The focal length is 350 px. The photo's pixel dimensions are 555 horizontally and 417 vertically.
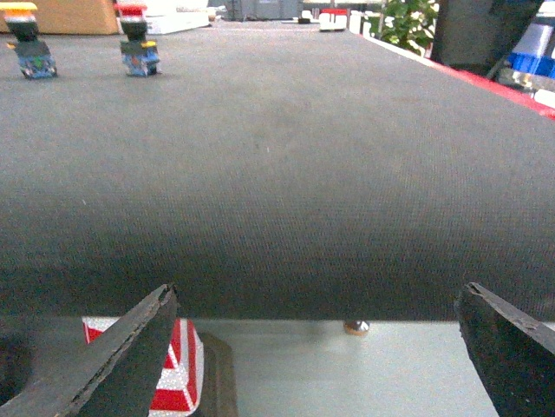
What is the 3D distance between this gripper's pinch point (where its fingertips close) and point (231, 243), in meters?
0.085

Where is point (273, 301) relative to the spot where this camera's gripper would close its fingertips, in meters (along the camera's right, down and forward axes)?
(-0.015, 0.023, 0.087)

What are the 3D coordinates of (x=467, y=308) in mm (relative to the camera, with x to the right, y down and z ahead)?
(51, 26, 97)

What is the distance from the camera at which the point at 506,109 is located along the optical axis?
1.062 ft

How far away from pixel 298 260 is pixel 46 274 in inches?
5.05

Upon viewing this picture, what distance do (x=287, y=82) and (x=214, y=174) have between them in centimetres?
26.2

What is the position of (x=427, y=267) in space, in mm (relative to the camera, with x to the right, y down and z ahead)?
(74, 26, 180)

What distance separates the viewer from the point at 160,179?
0.648 ft

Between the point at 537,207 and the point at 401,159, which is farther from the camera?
the point at 401,159

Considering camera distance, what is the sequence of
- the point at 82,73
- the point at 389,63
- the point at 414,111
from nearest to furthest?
the point at 414,111 < the point at 82,73 < the point at 389,63

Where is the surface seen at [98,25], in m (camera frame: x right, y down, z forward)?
(-0.539, -0.553, 1.002)

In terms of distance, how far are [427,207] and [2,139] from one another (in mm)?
285

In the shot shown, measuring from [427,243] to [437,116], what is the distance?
0.551 ft

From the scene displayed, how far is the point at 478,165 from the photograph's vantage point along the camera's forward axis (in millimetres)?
216

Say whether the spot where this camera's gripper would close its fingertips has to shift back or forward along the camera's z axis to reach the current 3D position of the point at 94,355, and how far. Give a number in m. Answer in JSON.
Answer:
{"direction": "back", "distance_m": 0.031}

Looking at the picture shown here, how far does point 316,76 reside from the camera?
45.3 cm

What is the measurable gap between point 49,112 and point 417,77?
1.389 ft

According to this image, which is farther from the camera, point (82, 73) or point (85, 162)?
point (82, 73)

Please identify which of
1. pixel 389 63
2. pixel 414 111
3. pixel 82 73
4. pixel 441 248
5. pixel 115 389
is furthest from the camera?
pixel 389 63

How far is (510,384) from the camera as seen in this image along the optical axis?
3.21 inches

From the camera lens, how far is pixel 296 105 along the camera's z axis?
32.8cm

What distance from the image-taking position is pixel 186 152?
22.7cm

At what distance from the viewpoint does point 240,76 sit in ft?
1.453

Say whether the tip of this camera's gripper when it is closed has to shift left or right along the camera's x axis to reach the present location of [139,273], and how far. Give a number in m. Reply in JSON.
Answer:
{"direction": "left", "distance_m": 0.083}

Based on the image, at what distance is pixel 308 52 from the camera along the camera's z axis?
0.679m

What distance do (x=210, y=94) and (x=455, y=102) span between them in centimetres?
24.9

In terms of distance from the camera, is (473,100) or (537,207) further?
(473,100)
